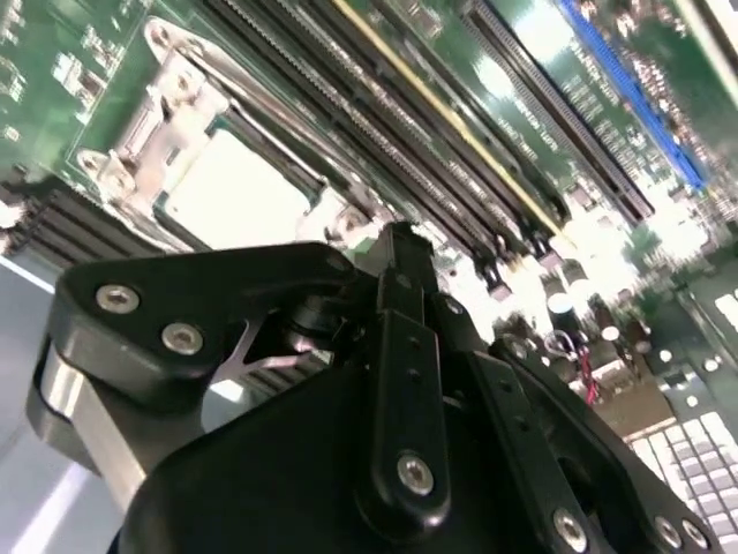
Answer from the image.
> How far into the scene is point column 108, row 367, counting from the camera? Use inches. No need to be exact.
Roughly 3 inches.
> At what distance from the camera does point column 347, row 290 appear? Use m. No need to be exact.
Maybe 0.11 meters.
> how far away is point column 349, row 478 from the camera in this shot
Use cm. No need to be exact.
Its depth is about 7 centimeters.
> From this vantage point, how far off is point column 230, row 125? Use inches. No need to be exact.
6 inches or so.
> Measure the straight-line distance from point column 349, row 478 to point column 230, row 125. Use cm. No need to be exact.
roughly 12 centimeters
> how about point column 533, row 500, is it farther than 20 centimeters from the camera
No
